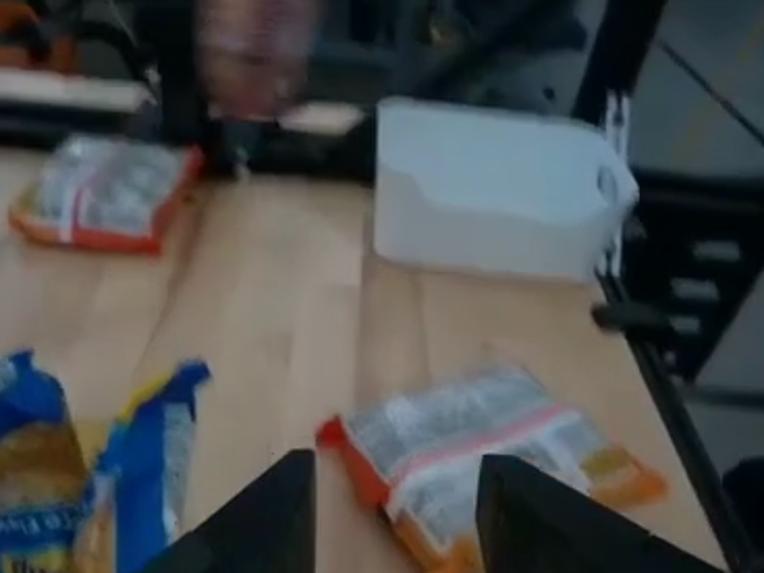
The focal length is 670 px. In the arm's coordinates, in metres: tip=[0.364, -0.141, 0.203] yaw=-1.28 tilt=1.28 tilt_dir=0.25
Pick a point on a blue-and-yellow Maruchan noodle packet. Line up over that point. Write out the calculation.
Blue-and-yellow Maruchan noodle packet: at (129, 530)
Spot straight below the gripper: below the image
Offset right in the image ≈ -0.065 m
Offset up in the image ≈ 0.061 m
Image right, in the arm's axes = (cos(yaw), sin(yaw)) = (cos(-1.28), sin(-1.28)) = (0.287, -0.958)
Image up, in the arm's axes = (-sin(yaw), cos(yaw)) = (0.958, 0.287)
Move = offset right × image right + offset up × image up = -0.065 × (0.287, -0.958) + 0.061 × (0.958, 0.287) = (0.040, 0.080) m
Target = tip + move = (0.364, -0.141) + (0.040, 0.080) = (0.404, -0.061) m
Length of the move = √(0.040² + 0.080²) = 0.089 m
Lined up to begin with (within 0.02 m)? 0.089 ≥ 0.02, so no
